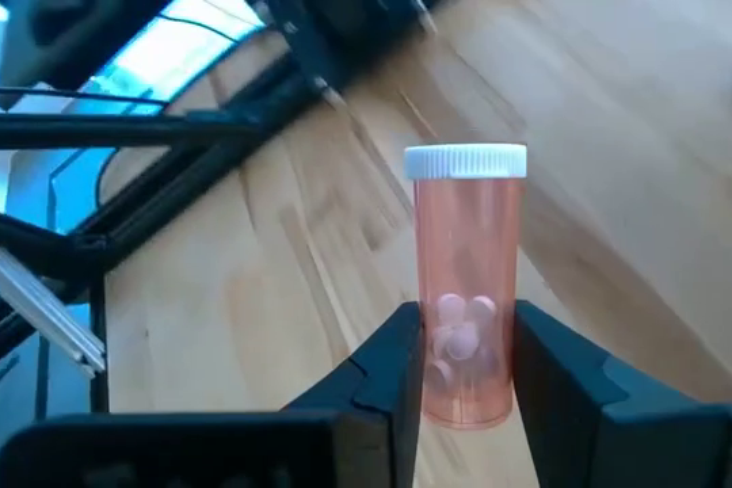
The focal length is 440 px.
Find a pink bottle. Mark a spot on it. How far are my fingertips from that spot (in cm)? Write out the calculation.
Where the fingertips would meet: at (470, 319), depth ~ 10.9 cm
Pink bottle: at (465, 292), depth ~ 9.5 cm
Ahead = object depth - fingertip depth = 9.5 - 10.9 = -1.4 cm
Right of the fingertips ~ -0.2 cm
Down from the fingertips ~ -0.8 cm
Total distance = sqrt(ahead**2 + right**2 + down**2) = sqrt((-1.4)**2 + (-0.2)**2 + (-0.8)**2) = 1.6 cm
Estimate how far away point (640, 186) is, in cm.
25.4
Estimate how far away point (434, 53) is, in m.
0.369
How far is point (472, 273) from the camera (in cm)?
9.4
